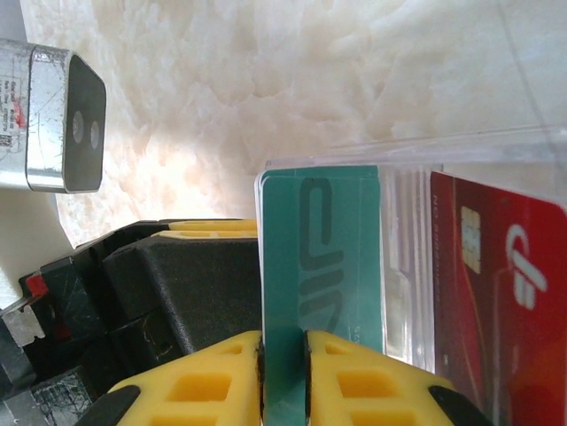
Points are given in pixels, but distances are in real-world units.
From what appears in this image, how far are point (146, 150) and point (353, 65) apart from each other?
210 mm

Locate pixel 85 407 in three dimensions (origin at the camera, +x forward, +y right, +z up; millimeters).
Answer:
(86, -49, -47)

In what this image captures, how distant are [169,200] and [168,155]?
0.121 feet

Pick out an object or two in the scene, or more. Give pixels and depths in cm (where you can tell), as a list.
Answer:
- teal card [323, 257]: 9.8 cm
- red card [505, 293]

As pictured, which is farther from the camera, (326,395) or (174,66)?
(174,66)

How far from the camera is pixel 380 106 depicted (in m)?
0.142

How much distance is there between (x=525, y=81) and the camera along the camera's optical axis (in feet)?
0.349

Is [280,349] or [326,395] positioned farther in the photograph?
[280,349]

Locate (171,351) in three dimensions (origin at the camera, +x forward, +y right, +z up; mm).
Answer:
(107, -35, -42)

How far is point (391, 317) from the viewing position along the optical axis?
0.148 metres

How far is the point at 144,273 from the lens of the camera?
10.3 centimetres

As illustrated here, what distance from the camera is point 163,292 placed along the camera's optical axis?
3.99 inches

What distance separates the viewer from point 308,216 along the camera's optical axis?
0.093m

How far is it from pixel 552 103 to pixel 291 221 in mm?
87

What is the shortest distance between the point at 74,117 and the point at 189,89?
0.142 meters

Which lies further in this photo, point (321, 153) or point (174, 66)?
point (174, 66)

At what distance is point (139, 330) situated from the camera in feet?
0.339

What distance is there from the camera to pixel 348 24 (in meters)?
0.144
